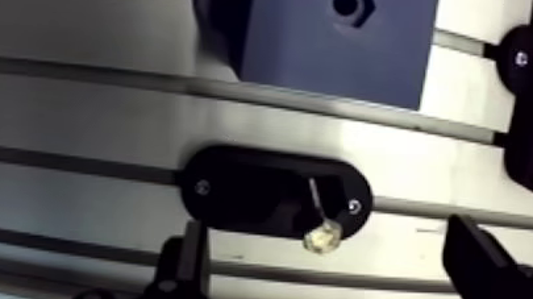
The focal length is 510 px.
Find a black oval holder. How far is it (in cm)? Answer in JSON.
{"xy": [245, 186], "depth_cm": 26.4}
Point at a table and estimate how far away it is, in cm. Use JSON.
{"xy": [15, 107], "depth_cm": 25.4}
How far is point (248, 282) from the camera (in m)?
0.292
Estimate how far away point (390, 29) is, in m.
0.186
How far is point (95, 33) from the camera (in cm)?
24.6
